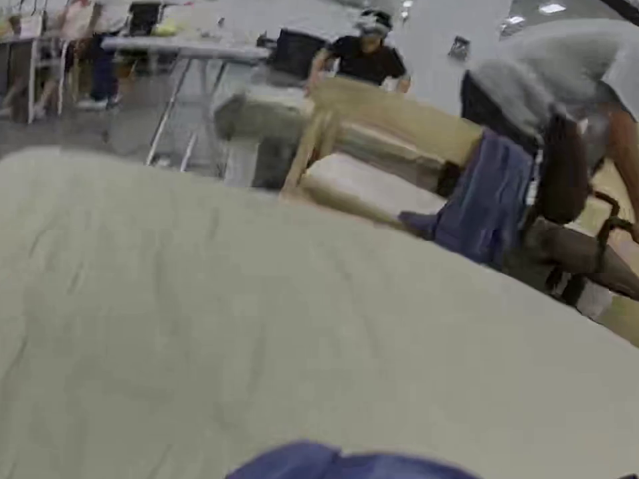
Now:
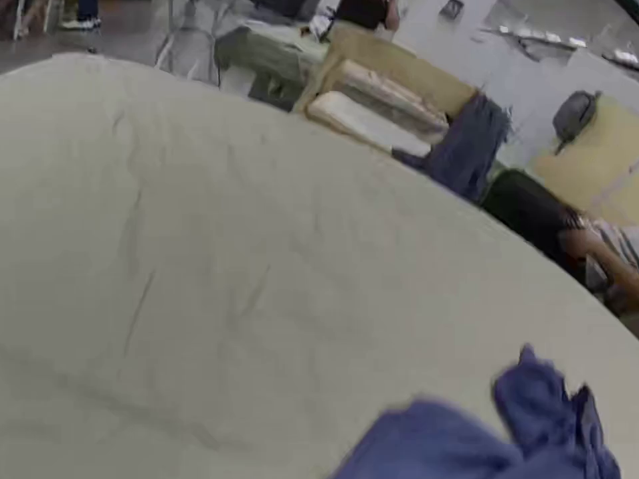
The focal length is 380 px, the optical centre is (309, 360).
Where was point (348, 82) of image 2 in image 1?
[353, 140]
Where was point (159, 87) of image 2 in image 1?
[101, 182]
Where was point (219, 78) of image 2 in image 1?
[224, 150]
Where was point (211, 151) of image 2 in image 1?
[131, 267]
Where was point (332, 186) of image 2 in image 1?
[295, 292]
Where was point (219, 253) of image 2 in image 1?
[93, 445]
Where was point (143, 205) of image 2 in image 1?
[16, 371]
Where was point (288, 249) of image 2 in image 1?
[198, 421]
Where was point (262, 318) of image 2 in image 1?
out of view
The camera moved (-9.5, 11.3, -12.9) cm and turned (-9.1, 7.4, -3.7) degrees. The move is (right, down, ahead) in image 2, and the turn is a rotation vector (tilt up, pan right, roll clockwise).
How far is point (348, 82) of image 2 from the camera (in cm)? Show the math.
Match in image 1: (353, 140)
Lens distortion: too large to triangulate
Depth ≈ 135.1 cm
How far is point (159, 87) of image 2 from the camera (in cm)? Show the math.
Match in image 1: (101, 182)
Lens distortion: too large to triangulate
Depth ≈ 52.8 cm
